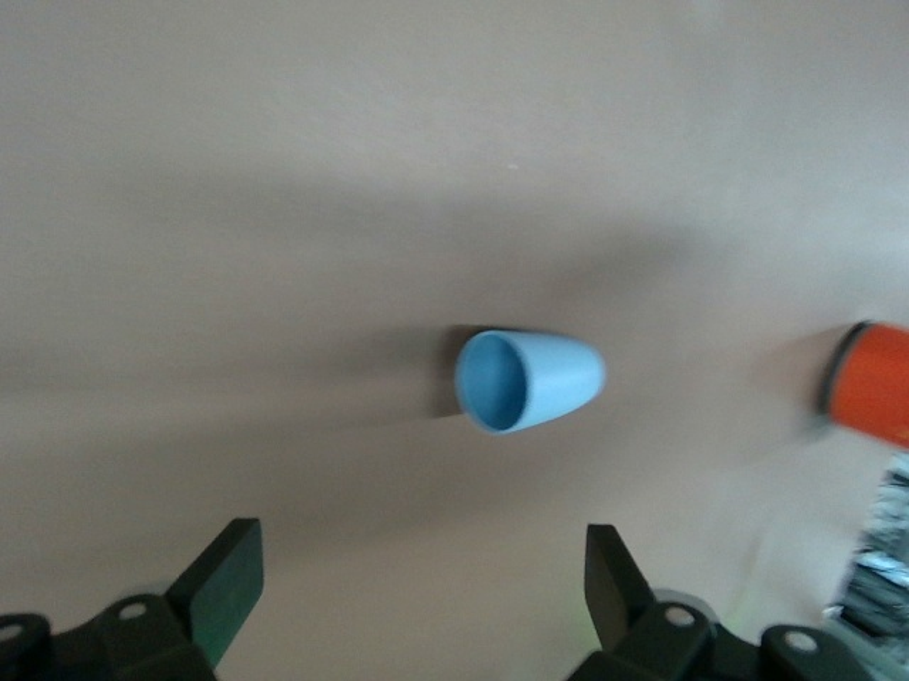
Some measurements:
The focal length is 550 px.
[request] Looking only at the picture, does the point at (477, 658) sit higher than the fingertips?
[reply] No.
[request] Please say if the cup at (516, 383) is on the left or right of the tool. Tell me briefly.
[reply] I'd say right.
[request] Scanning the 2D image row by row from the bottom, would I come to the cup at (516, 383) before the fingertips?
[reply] No.
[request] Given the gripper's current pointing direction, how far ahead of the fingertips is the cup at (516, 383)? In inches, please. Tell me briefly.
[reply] 11 inches along the approach axis.
